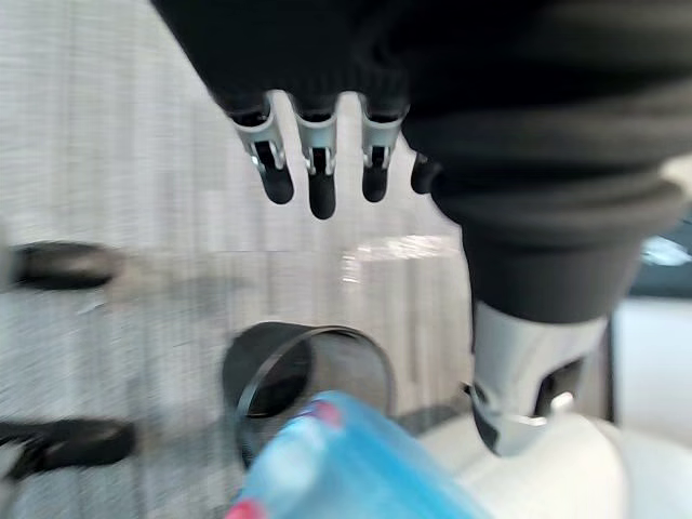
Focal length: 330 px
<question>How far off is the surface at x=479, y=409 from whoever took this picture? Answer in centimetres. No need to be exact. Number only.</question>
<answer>8</answer>
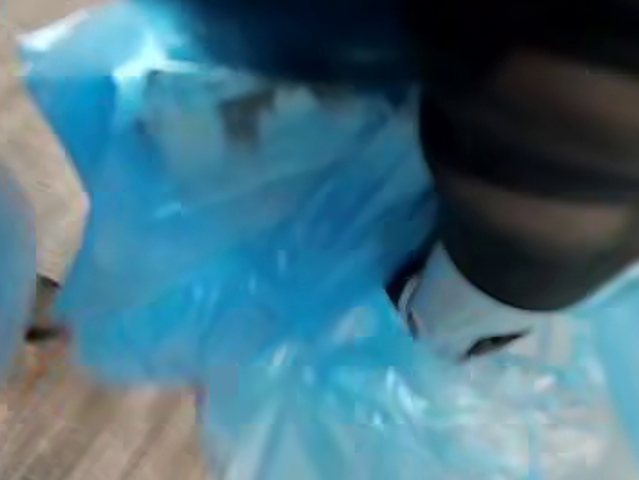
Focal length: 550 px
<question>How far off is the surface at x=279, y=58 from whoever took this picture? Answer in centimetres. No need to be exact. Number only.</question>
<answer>8</answer>
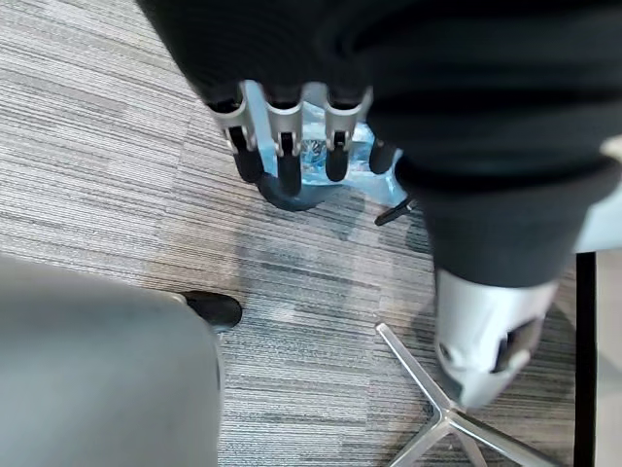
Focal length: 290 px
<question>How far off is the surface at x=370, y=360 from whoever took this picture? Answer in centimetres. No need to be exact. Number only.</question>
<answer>62</answer>
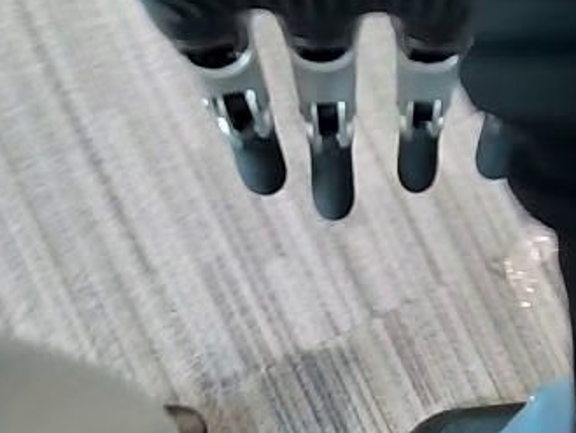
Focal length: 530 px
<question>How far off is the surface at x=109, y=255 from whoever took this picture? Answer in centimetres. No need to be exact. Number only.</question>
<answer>58</answer>
